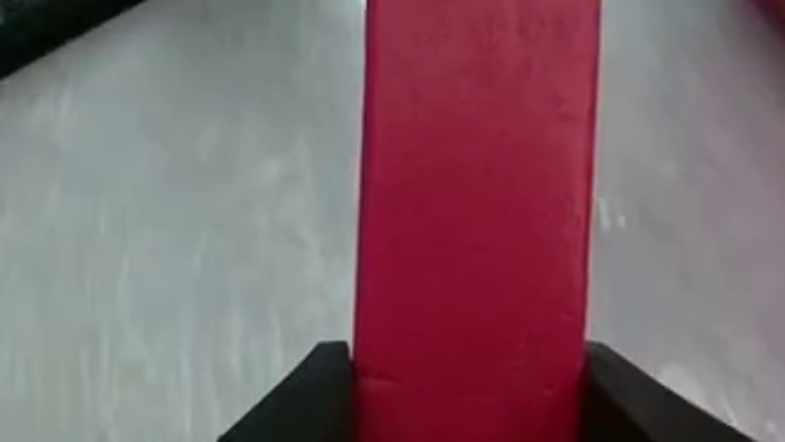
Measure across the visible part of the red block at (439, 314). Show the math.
True span ≈ 2.9 cm
Opposite edges: (356, 311), (584, 321)
Apparent span = sqrt((584 - 356)^2 + (321 - 311)^2) = 228 px
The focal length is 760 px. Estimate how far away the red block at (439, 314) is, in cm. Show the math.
Distance = focal length * true span / apparent span = 760 * 2.9 / 228 = 9.7 cm
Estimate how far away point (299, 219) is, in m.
0.288
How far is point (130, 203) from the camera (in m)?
0.313
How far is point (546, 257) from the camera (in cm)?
9.5
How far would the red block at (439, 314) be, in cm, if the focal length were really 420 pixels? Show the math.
Distance = focal length * true span / apparent span = 420 * 2.9 / 228 = 5.3 cm
